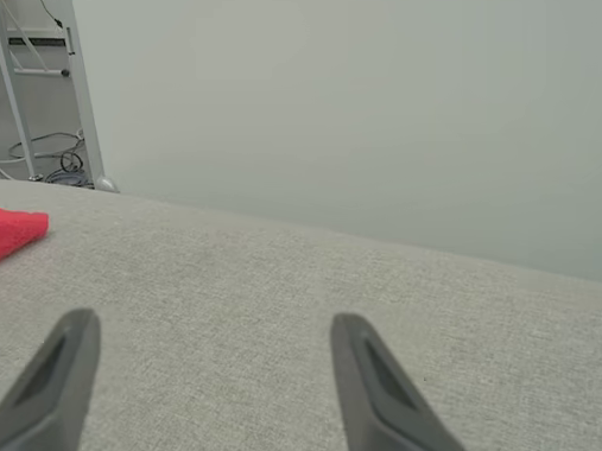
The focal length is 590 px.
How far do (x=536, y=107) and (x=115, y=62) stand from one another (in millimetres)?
494

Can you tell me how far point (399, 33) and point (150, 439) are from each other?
0.467m

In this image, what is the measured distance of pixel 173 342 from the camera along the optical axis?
0.307 meters

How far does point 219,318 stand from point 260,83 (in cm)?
40.8

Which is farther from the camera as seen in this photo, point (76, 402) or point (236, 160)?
point (236, 160)

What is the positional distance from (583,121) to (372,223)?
0.738 ft

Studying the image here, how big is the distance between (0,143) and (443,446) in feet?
6.546

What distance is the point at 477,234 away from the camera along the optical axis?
2.106ft

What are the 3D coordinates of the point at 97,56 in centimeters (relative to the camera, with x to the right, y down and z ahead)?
(-26.9, -22.7, 76.0)

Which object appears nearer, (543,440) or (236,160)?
(543,440)

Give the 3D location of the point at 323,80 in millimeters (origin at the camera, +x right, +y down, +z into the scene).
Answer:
(21, -152, 640)

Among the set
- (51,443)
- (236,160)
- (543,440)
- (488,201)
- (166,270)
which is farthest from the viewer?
(236,160)

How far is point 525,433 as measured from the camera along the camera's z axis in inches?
10.16

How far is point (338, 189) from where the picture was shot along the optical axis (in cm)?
68.9

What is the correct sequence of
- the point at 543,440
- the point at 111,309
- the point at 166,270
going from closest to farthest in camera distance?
the point at 543,440, the point at 111,309, the point at 166,270

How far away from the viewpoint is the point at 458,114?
1.966 ft

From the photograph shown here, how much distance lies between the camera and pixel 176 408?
0.263 meters

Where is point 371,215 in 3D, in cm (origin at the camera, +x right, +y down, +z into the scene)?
(7.6, -1.0, 68.4)

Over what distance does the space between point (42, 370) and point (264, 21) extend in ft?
1.986

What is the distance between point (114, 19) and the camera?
0.723 m

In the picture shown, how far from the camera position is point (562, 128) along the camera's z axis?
567 mm

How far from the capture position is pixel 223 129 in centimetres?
72.2

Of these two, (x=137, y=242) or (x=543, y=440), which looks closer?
(x=543, y=440)
